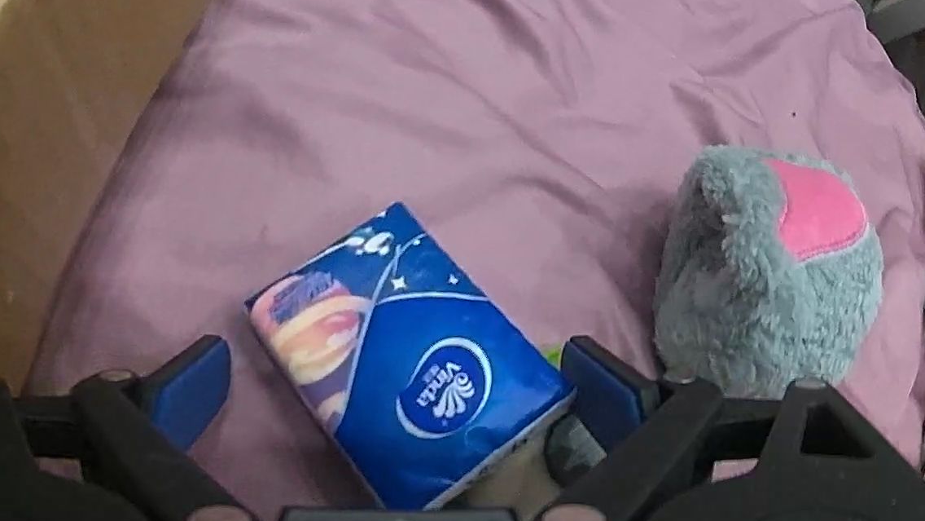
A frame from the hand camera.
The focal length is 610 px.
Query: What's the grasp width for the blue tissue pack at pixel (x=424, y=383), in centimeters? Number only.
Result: 4.9
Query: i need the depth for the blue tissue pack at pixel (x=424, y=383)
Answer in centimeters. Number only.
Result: 13.2
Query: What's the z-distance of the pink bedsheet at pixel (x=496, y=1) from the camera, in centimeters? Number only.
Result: 23.1
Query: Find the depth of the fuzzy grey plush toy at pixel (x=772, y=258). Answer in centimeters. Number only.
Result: 13.6
